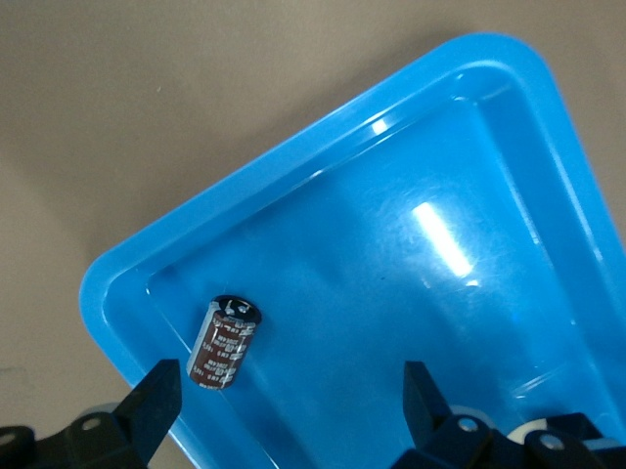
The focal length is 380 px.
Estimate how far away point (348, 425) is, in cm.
24.7
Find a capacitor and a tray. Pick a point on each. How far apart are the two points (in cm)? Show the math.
Capacitor: at (231, 319), depth ≈ 20.1 cm
Tray: at (428, 225), depth ≈ 21.3 cm
Gap across the image ≈ 12.0 cm
Depth gap = 21.3 − 20.1 = 1.2 cm
Total distance = √(gap across the image² + depth gap²) = √(12.0² + 1.2²) = 12.1 cm
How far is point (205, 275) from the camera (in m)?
0.223
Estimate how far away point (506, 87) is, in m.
0.175
